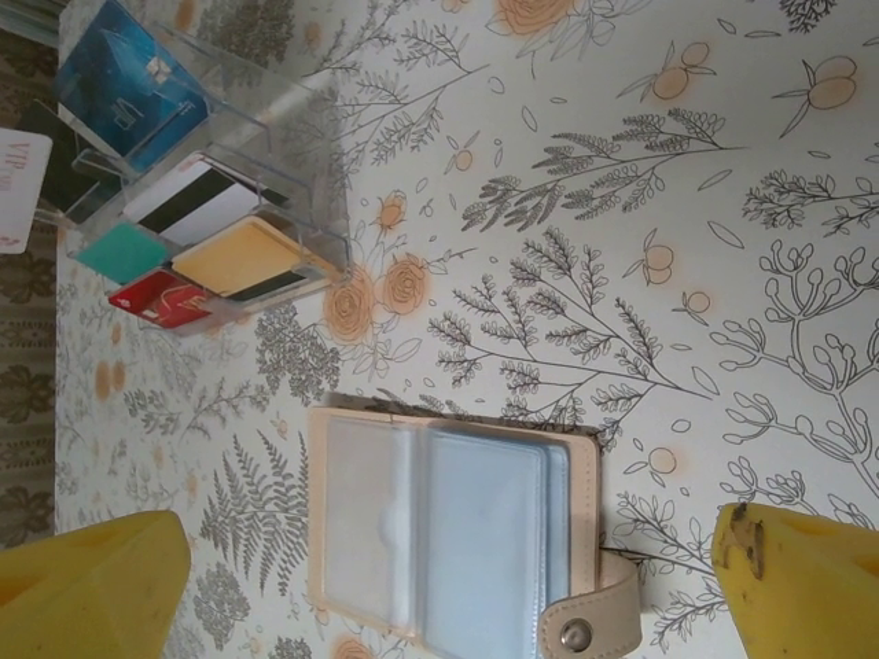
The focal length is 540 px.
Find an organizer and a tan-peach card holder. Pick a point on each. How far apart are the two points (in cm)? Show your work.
Organizer: at (249, 143), depth ≈ 25.1 cm
Tan-peach card holder: at (594, 623), depth ≈ 16.5 cm
Difference across the image ≈ 22.6 cm
Depth difference = 25.1 - 16.5 = 8.6 cm
Distance = √(difference across the image² + depth difference²) = √(22.6² + 8.6²) = 24.2 cm
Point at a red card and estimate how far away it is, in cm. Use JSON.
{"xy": [166, 301], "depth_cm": 34.2}
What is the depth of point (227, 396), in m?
0.36
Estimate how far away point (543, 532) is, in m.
0.20
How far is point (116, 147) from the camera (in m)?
0.28
